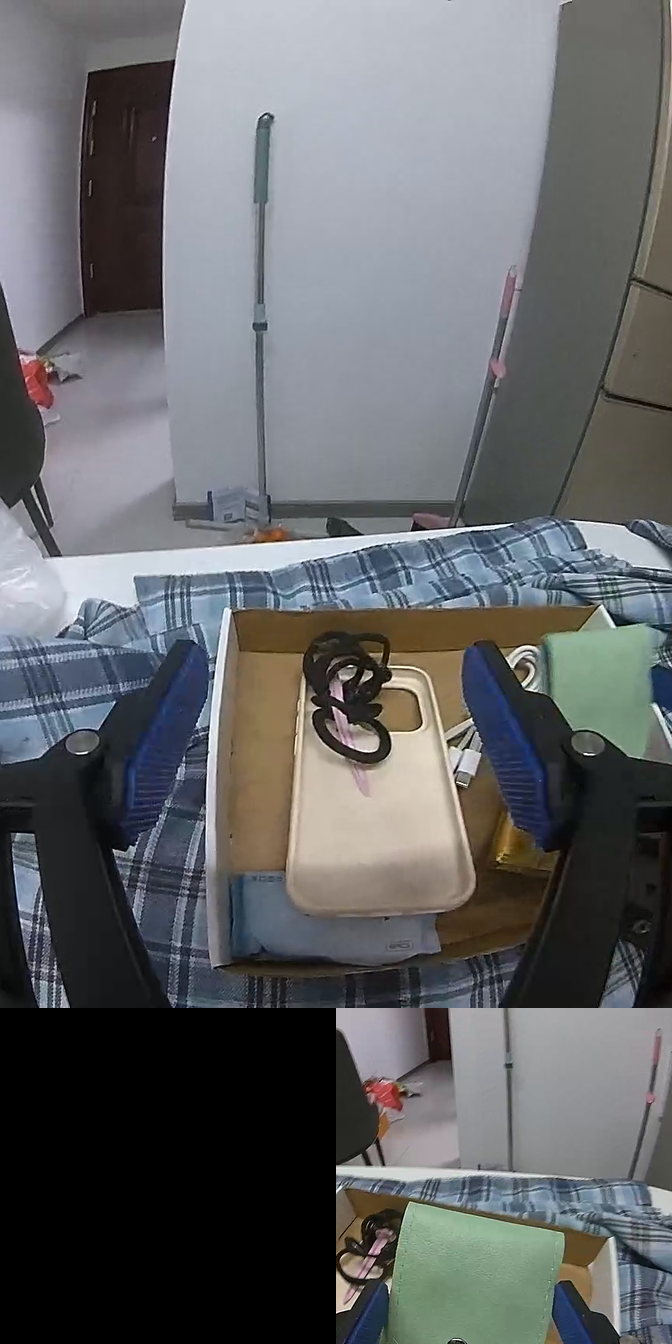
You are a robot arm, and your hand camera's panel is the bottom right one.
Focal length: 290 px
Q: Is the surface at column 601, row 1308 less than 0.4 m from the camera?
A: Yes.
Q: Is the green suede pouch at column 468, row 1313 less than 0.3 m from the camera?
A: Yes.
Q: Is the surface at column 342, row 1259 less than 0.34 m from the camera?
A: Yes.
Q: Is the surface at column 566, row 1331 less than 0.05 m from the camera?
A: No.
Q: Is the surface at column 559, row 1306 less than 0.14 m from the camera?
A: Yes.
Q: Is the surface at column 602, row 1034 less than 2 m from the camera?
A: Yes.
